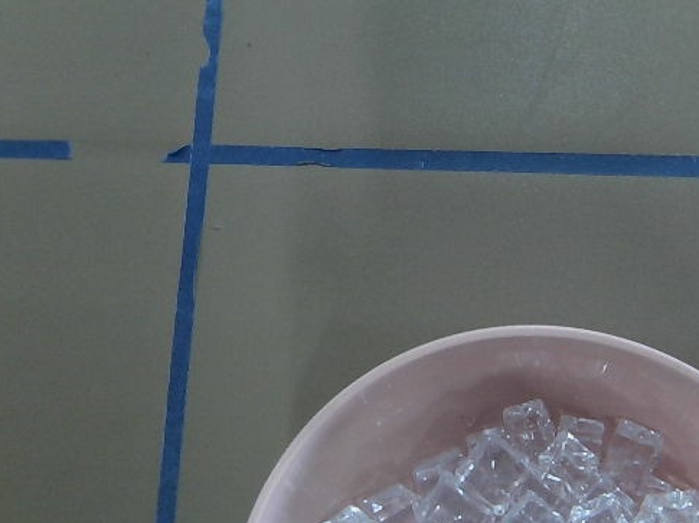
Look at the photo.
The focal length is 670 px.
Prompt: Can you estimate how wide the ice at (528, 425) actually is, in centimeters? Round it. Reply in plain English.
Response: Around 2 cm, I'd say.

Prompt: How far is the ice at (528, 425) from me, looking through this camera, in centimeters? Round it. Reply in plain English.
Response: It's 28 cm away.

